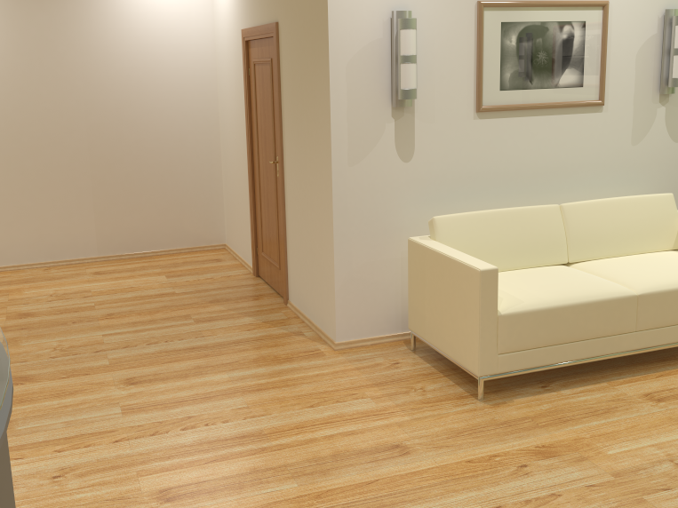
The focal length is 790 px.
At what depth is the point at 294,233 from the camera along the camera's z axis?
5739 mm

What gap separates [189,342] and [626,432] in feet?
9.19

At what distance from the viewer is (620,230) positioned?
206 inches

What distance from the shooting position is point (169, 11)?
7.35m

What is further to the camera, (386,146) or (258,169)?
(258,169)

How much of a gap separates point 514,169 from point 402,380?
1.69 m

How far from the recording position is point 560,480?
3.51 meters

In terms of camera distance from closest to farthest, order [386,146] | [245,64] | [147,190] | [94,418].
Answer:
[94,418] < [386,146] < [245,64] < [147,190]

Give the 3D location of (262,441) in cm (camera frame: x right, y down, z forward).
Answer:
(-38, 93, 391)

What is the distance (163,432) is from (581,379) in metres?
2.37

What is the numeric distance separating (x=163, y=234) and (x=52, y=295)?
1534mm

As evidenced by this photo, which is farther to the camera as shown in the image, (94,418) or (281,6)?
(281,6)

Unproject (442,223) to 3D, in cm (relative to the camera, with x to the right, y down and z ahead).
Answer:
(63, -19, 484)

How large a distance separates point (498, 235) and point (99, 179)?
4.18 metres

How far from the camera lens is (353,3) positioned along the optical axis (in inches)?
184

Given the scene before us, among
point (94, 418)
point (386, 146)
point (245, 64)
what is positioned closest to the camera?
point (94, 418)

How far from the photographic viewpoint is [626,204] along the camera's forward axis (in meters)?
5.30

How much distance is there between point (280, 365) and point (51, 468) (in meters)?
1.59

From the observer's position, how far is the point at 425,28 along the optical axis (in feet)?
16.0

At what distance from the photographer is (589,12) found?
17.3 ft

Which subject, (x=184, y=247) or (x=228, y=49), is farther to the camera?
(x=184, y=247)

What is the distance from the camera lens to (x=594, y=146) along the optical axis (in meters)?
5.52

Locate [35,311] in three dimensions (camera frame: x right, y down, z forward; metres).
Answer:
(-2.36, 0.45, 6.08)
